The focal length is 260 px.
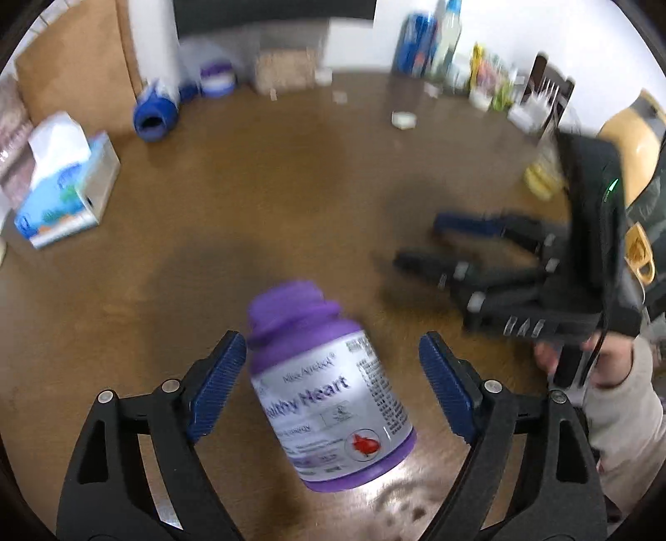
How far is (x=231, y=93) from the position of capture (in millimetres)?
319

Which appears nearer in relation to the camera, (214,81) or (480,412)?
(480,412)

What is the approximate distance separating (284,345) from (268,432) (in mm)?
78

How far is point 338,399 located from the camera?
0.088 m

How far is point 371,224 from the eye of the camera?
213mm

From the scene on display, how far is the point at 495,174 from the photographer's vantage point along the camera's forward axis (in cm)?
29.1

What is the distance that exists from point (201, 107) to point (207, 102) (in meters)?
0.020

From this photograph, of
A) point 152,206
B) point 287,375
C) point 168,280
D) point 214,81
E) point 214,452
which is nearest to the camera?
point 287,375

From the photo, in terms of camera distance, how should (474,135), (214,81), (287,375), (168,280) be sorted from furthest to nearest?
(474,135)
(214,81)
(168,280)
(287,375)

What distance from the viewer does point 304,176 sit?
0.761 ft

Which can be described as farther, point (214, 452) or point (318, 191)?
point (318, 191)

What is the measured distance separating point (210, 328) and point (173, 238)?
0.087 metres

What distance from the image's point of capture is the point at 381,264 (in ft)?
0.638

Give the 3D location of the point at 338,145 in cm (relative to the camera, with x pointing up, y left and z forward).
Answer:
(13.4, -0.7, 26.4)

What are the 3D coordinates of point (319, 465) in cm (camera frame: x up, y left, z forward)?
(-8.0, 0.5, 8.0)

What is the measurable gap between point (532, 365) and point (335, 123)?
342 millimetres

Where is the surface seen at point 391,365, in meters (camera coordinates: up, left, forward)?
(-0.066, -0.040, 0.158)

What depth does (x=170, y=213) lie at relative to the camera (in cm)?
19.5

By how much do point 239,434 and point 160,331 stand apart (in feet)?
0.290

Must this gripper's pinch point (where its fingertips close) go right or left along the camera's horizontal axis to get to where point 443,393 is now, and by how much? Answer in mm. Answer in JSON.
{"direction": "right", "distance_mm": 42}

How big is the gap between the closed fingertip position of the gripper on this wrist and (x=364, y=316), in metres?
0.047

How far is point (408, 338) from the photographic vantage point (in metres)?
0.168

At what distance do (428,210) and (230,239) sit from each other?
18.0 centimetres

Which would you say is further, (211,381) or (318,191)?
(318,191)

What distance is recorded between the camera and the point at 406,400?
5.77 inches

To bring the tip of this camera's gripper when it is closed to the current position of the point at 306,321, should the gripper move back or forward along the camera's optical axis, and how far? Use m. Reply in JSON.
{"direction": "back", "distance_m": 0.026}

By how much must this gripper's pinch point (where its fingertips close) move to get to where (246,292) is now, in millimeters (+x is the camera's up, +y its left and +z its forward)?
(16, 59, 40)
